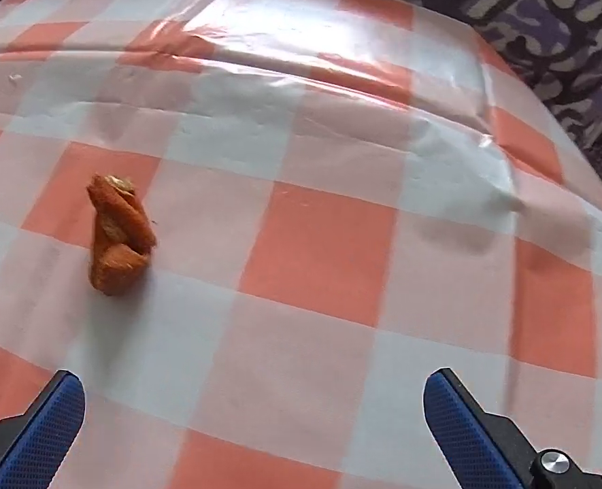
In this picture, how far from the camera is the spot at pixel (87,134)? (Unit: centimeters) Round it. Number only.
20

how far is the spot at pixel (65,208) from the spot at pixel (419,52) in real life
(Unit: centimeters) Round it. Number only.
23

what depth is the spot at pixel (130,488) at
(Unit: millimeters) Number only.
121

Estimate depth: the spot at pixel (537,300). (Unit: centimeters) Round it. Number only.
17

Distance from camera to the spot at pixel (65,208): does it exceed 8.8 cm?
yes

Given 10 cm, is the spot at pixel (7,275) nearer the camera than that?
no

